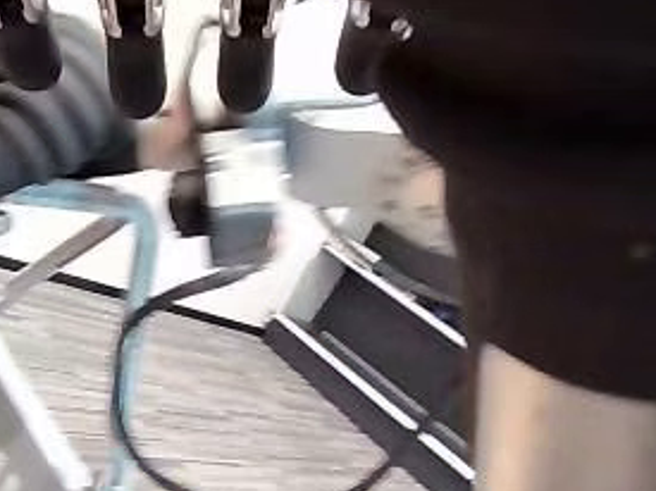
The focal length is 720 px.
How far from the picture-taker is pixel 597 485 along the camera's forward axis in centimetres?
11.9

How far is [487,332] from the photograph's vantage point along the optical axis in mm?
113

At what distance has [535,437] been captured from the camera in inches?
4.68

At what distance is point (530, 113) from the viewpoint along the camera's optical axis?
0.284 ft

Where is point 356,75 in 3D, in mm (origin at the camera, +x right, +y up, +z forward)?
(7, 44, 191)

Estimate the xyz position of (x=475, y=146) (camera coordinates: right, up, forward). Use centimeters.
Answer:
(1.7, 1.2, 9.0)

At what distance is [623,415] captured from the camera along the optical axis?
11.0 cm

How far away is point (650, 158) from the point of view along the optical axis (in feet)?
0.273

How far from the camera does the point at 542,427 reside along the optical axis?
11.7cm

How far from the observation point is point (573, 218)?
9.0 centimetres

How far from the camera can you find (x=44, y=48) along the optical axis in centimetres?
17.3
